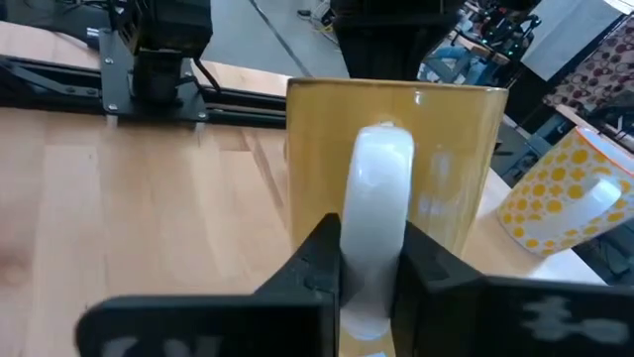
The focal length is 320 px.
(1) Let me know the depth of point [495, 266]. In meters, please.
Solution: Roughly 0.268 meters from the viewpoint.
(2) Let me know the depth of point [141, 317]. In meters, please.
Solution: Roughly 0.034 meters from the viewpoint.
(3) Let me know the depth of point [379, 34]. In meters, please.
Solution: Roughly 0.165 meters from the viewpoint.
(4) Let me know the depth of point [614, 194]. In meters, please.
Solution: Roughly 0.237 meters from the viewpoint.
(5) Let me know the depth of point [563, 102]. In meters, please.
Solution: Roughly 4.326 meters from the viewpoint.
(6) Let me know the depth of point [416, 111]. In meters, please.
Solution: Roughly 0.102 meters from the viewpoint.
